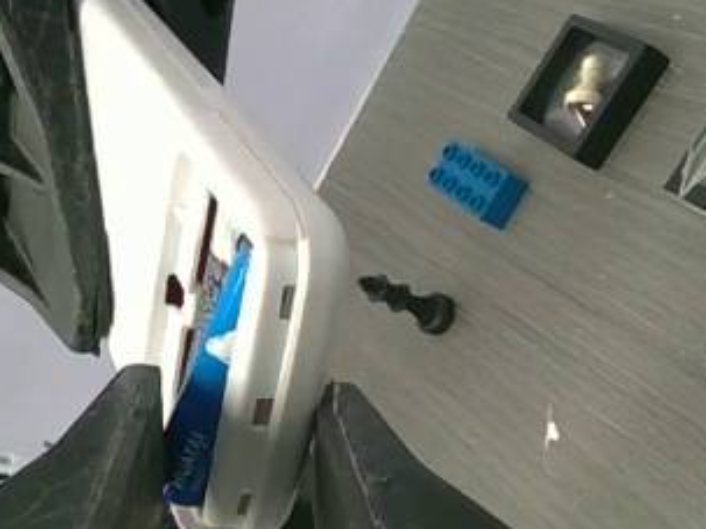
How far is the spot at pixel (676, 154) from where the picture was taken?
518 mm
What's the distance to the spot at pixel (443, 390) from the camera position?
591 mm
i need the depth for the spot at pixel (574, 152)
546 mm
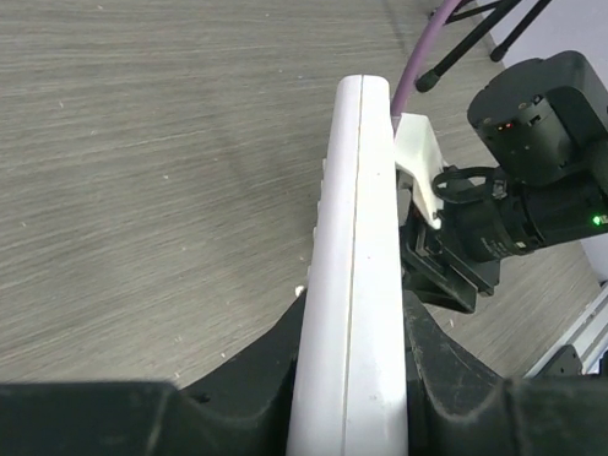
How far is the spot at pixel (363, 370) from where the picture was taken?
75 mm
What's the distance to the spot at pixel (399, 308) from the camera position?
89 mm
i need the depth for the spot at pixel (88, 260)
342 mm
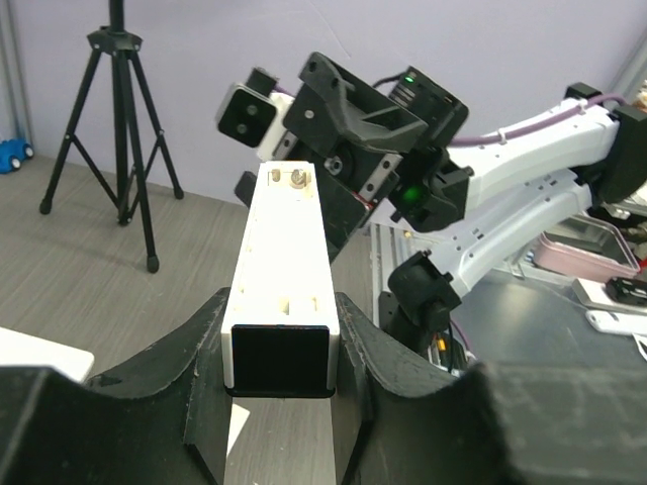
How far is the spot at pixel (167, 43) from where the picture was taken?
714 mm
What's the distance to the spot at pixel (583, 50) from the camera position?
706 mm
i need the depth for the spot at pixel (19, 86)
768 mm
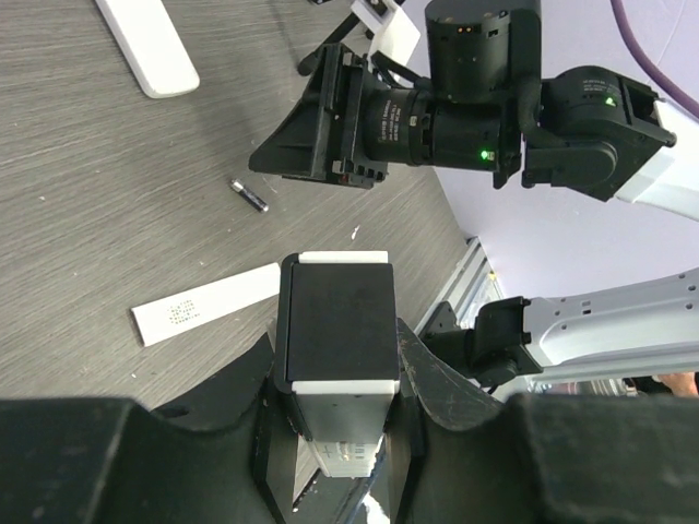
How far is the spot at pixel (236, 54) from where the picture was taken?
480 mm
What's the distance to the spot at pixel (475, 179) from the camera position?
789 mm
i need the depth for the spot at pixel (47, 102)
320 mm
